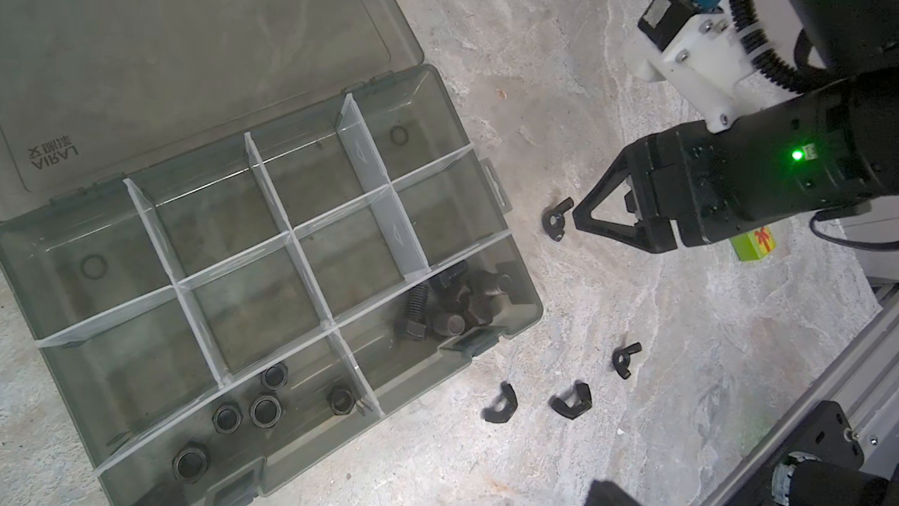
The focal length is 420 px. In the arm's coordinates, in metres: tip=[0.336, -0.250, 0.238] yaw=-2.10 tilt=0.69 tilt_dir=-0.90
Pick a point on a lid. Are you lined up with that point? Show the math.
Lid: at (130, 18)
Where the gripper would land if lowered straight down: (301, 382)
Error right in the image ≈ -0.129 m
Error up in the image ≈ 0.241 m
Image right, in the arm's axes = (cos(yaw), sin(yaw)) = (cos(-2.10), sin(-2.10)) = (-0.505, -0.863)
Image up, in the arm's axes = (-sin(yaw), cos(yaw)) = (0.863, -0.505)
Move = error right × image right + error up × image up = -0.129 × (-0.505, -0.863) + 0.241 × (0.863, -0.505) = (0.273, -0.010) m
New position = tip + move = (0.336, -0.250) + (0.273, -0.010) = (0.609, -0.260) m
Length of the move = √(0.273² + (-0.010)²) = 0.273 m
Lined up (within 0.02 m)? 0.273 ≥ 0.02, so no
